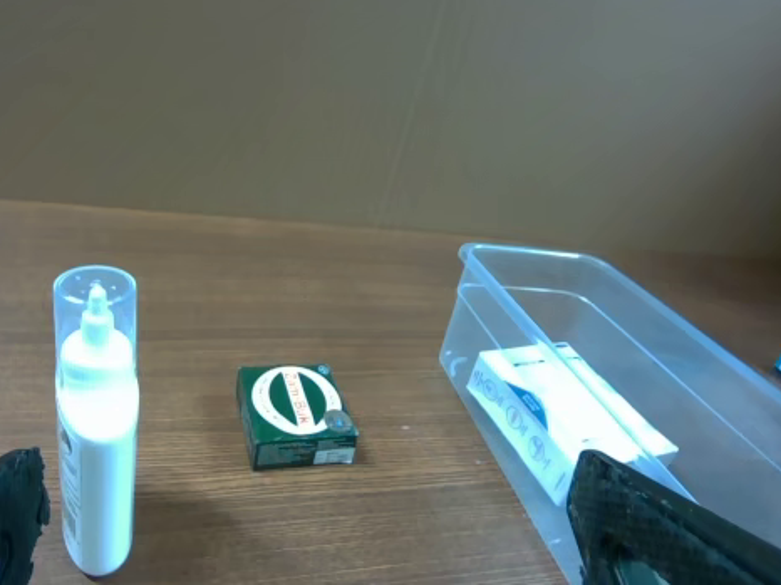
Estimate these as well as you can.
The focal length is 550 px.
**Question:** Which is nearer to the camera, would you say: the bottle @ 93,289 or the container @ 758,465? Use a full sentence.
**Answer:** Of the two, the bottle @ 93,289 and the container @ 758,465, the one nearest the camera is the bottle.

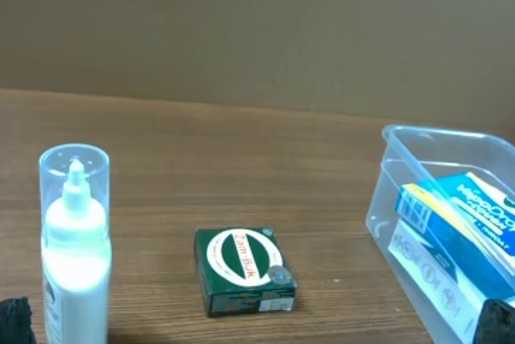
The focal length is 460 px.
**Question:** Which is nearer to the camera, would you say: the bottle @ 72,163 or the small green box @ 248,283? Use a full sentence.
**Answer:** Of the two, the bottle @ 72,163 and the small green box @ 248,283, the one nearest the camera is the bottle.

